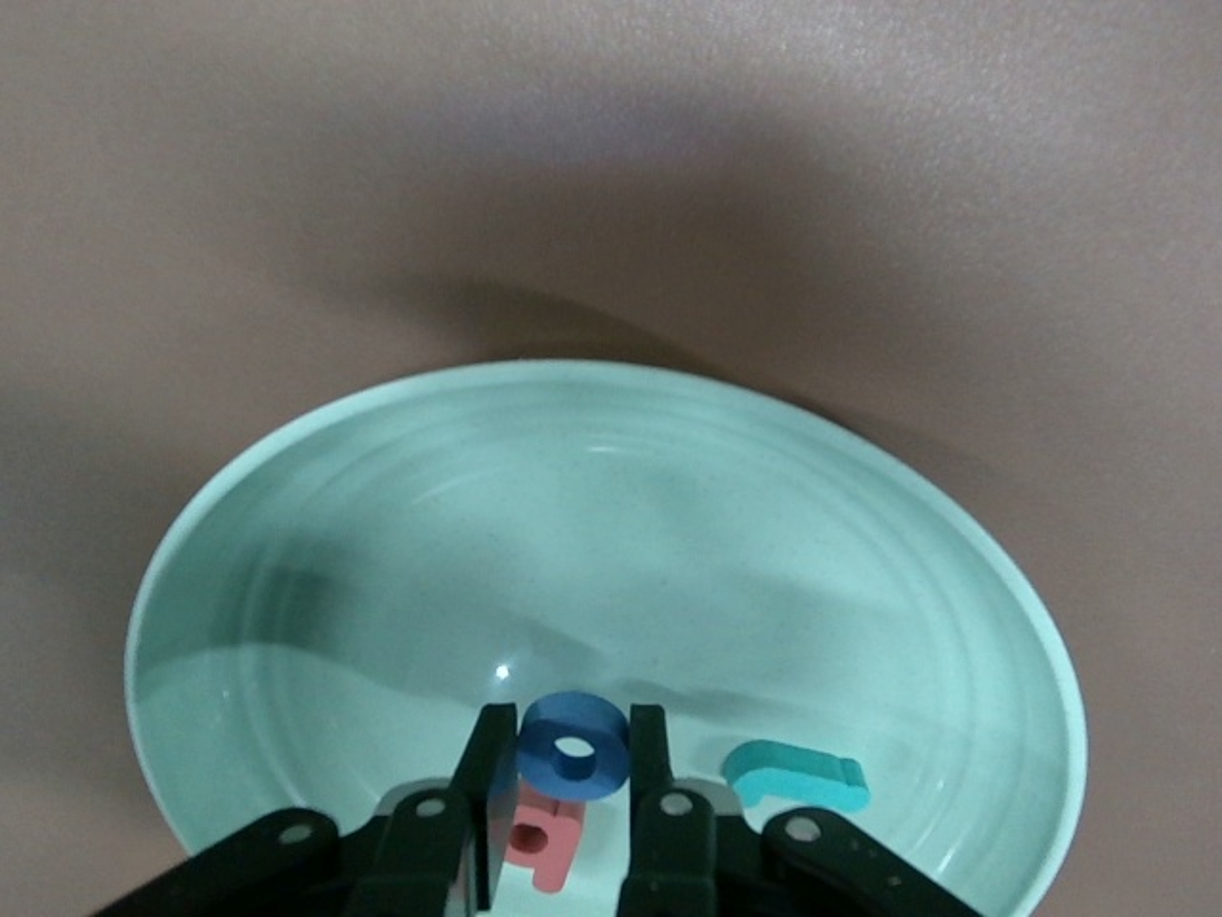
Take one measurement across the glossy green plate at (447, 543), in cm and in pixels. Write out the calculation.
Physical size ≈ 16.9 cm
Edge pixels: (141, 585), (1068, 660)
Size in pixels = √((1068 - 141)² + (660 - 585)²) = 930 px
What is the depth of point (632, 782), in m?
0.128
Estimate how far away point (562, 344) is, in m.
0.137
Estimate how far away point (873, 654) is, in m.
0.156
